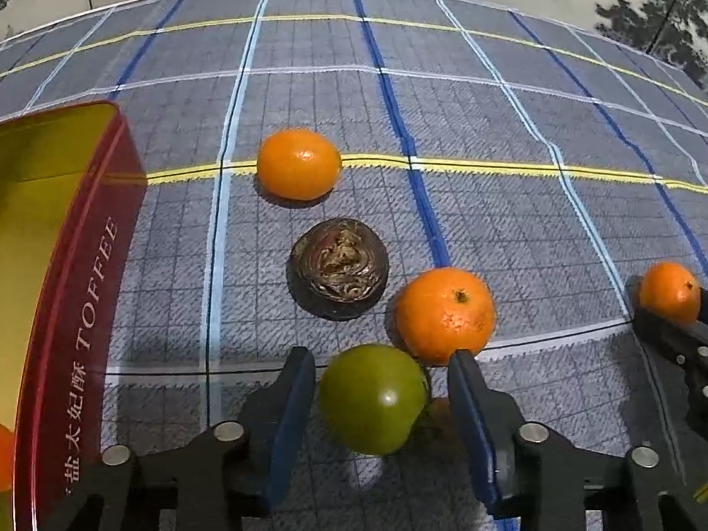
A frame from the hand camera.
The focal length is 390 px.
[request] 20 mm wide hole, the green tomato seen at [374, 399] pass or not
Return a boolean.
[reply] false
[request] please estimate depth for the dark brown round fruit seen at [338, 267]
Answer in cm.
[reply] 14.2 cm
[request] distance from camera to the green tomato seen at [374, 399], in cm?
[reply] 10.8 cm
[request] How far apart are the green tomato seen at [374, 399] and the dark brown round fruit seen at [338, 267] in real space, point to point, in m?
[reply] 0.052 m
